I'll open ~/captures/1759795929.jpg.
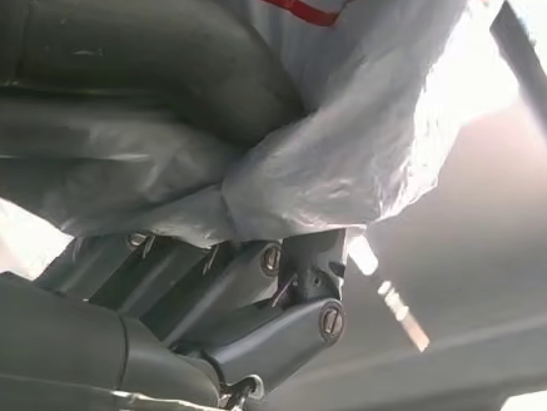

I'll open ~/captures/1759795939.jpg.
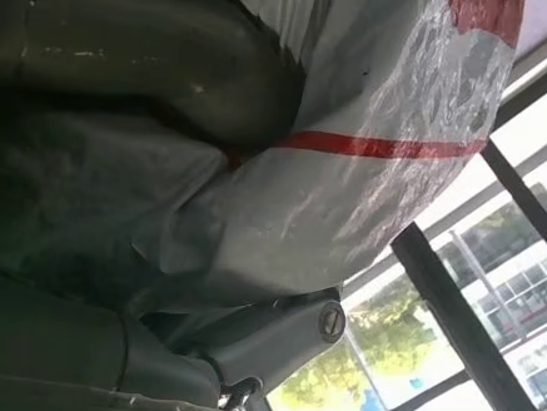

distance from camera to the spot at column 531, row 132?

Around 2.75 m

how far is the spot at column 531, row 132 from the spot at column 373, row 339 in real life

Around 1.48 m

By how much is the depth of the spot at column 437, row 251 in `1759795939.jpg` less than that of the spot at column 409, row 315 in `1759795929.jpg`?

0.69 m

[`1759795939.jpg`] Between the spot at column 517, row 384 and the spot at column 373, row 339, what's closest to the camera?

The spot at column 517, row 384

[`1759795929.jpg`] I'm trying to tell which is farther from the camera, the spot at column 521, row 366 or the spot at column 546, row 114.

The spot at column 521, row 366

